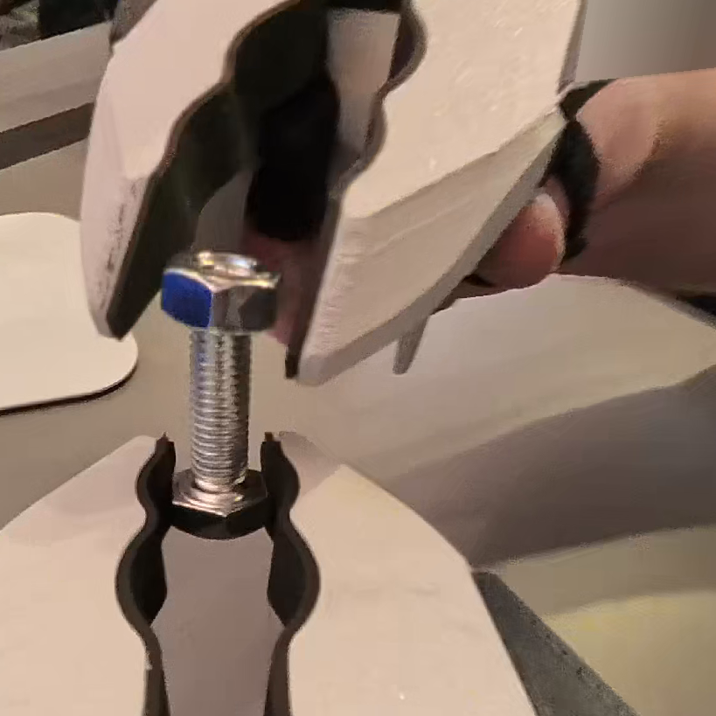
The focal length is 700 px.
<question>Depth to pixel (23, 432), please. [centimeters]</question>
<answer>26.8</answer>
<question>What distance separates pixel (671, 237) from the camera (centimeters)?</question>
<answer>26.2</answer>
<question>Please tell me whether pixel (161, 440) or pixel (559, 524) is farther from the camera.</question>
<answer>pixel (559, 524)</answer>
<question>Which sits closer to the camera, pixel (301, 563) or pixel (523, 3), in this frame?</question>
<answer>pixel (301, 563)</answer>
